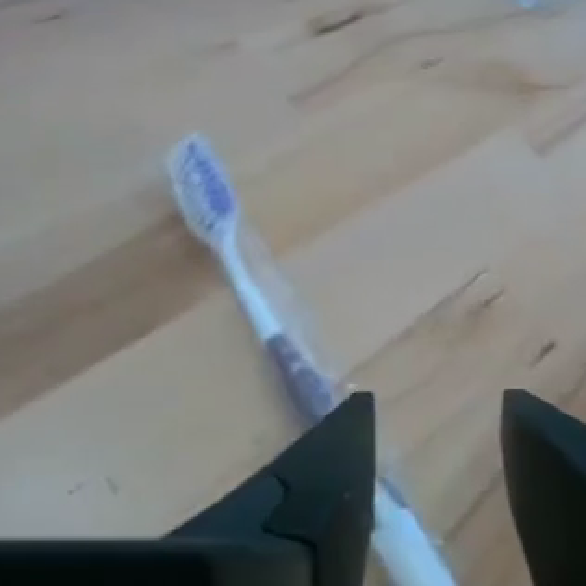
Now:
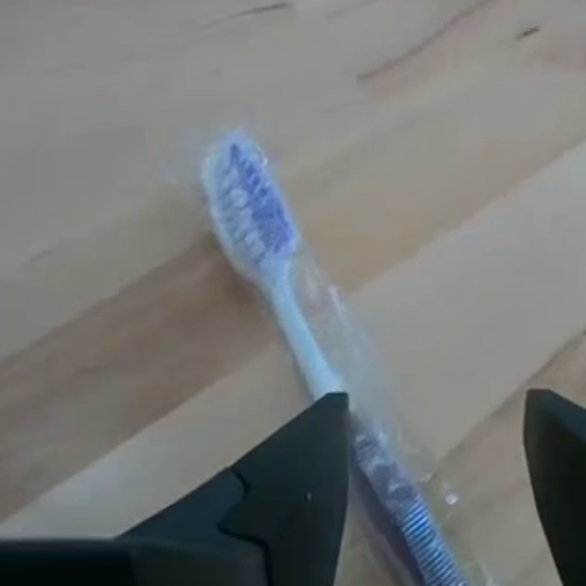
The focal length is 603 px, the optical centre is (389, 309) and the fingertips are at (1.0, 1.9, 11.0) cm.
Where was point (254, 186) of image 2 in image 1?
[207, 172]
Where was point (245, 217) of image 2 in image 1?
[200, 193]
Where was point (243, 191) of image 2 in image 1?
[198, 175]
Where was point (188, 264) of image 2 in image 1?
[157, 234]
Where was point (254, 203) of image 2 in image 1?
[206, 183]
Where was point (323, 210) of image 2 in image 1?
[261, 193]
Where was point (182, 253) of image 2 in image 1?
[153, 226]
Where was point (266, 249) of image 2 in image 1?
[216, 216]
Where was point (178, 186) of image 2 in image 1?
[149, 177]
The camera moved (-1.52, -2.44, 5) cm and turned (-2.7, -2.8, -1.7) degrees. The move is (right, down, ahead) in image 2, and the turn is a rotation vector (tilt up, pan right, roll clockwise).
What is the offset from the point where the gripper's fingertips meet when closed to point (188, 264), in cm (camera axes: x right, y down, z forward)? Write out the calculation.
Match in image 1: (157, 234)
Lens distortion: small
Without the rotation = (157, 234) rotated by (2.7, 2.8, 1.7) degrees = (191, 200)
Shift in y = 200 - 264 = -64 px
Pixels from centre = 200 - 309 = -109 px
Depth = (focal length * move down - pixels from centre * move ahead) / shift = (603 * (-2.44) - (-109) * 5) / (-64) = (-1471.32 - (-545)) / (-64) = -926.32 / (-64) = 14.5 cm
Right of the camera = (x - centre x) * depth / focal length = (188 - 389) * 14.5 / 603 = -4.8 cm
Down from the camera = (y - centre y) * depth / focal length = (264 - 309) * 14.5 / 603 = -1.1 cm
From the fingertips = (right, down, depth) - fingertips = (-4.8, -1.1, 14.5) - (1.0, 1.9, 11.0) = (-5.8, -3.0, 3.5) cm
Would the fingertips close on that exact spot? no
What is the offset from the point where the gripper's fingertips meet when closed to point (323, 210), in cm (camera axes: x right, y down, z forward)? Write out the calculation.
Match in image 1: (261, 193)
Lens distortion: small
Without the rotation = (261, 193) rotated by (2.7, 2.8, 1.7) degrees = (294, 161)
Shift in y = 161 - 210 = -49 px
Pixels from centre = 161 - 309 = -148 px
Depth = (focal length * move down - pixels from centre * move ahead) / shift = (603 * (-2.44) - (-148) * 5) / (-49) = (-1471.32 - (-740)) / (-49) = -731.32 / (-49) = 14.9 cm
Right of the camera = (x - centre x) * depth / focal length = (323 - 389) * 14.9 / 603 = -1.6 cm
Down from the camera = (y - centre y) * depth / focal length = (210 - 309) * 14.9 / 603 = -2.4 cm
From the fingertips = (right, down, depth) - fingertips = (-1.6, -2.4, 14.9) - (1.0, 1.9, 11.0) = (-2.6, -4.3, 3.9) cm
Would the fingertips close on that exact spot? no
